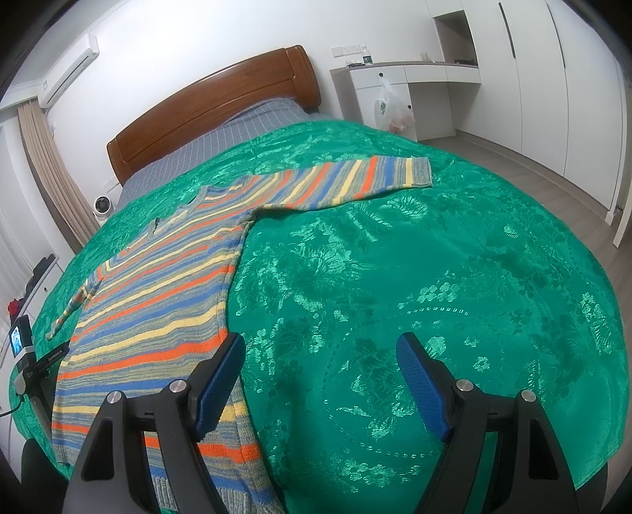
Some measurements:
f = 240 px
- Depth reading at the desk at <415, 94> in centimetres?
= 178.1
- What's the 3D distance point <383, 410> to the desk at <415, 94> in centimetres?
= 262.1
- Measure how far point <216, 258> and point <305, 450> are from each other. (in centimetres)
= 21.7
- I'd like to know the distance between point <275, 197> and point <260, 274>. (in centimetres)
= 17.0
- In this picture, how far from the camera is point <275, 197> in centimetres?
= 34.7
